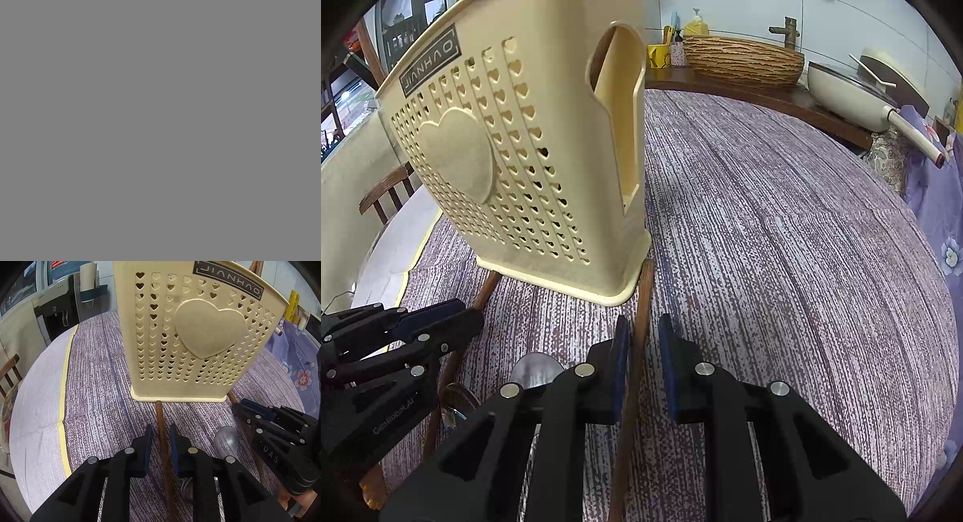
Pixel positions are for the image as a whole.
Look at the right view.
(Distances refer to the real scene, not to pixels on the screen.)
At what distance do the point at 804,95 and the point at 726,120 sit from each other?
0.515m

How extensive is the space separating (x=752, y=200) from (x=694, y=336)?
128 mm

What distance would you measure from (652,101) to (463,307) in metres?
0.424

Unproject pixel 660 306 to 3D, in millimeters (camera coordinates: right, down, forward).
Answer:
(11, 26, 137)

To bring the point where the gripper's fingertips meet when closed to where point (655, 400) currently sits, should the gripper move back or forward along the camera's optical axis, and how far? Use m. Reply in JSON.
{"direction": "back", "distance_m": 0.025}

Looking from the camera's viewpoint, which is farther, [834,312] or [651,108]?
[651,108]

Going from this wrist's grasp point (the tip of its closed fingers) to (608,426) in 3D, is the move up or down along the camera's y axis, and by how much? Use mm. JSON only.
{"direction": "down", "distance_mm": 43}

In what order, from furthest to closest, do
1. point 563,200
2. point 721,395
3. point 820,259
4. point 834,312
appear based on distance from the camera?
point 820,259
point 834,312
point 563,200
point 721,395

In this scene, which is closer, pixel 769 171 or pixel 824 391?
pixel 824 391

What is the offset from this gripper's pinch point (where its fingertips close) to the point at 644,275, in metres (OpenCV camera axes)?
(0.001, -0.027, 0.017)

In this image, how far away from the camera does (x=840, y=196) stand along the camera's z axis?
0.635 feet

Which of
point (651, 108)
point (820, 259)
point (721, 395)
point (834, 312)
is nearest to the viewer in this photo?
point (721, 395)

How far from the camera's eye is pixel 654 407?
0.102 meters

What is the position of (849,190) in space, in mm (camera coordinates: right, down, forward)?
(240, -80, 202)

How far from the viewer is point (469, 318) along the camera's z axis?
11.6 cm

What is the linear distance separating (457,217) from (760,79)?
0.701 metres

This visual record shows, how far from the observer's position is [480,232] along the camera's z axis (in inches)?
5.09

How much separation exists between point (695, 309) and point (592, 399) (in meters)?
0.084

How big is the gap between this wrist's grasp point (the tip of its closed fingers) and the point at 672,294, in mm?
26

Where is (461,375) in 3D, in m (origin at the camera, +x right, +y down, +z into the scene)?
(-0.113, 0.072, 0.110)

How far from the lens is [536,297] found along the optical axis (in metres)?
0.145

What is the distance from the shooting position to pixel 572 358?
0.393ft

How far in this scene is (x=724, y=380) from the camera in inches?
2.73

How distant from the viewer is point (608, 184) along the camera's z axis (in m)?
0.085

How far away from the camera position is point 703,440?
9.0 centimetres

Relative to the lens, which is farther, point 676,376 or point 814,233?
point 814,233

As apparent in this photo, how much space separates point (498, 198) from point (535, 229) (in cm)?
2.3
